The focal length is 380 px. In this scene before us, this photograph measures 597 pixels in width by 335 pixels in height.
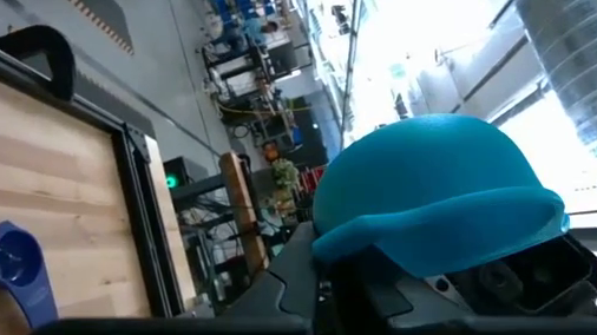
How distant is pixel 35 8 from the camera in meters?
2.08

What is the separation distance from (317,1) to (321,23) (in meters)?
0.30

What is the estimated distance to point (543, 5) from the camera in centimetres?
221.7

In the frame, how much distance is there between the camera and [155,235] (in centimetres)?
62.0

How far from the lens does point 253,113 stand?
220.56 inches

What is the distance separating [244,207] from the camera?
5.320 ft

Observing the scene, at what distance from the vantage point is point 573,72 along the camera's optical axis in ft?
6.88

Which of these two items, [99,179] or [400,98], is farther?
[400,98]

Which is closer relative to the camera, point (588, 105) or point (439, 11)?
point (588, 105)

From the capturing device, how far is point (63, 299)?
388mm

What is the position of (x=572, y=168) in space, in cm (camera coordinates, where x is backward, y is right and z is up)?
(-261.9, 187.2, -0.4)

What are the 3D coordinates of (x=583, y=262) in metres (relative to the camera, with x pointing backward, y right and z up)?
(-0.204, 0.152, -0.051)

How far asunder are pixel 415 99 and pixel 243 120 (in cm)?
242.8

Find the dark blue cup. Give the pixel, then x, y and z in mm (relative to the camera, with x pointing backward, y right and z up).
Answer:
[15,264], at (-325, -248, -85)

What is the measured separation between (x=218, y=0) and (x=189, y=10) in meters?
0.65

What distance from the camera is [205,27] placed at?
567.3 centimetres

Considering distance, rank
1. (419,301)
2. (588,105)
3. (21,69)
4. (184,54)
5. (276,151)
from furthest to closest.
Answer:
(276,151) > (184,54) > (588,105) > (21,69) > (419,301)

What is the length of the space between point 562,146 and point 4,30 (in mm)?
3464
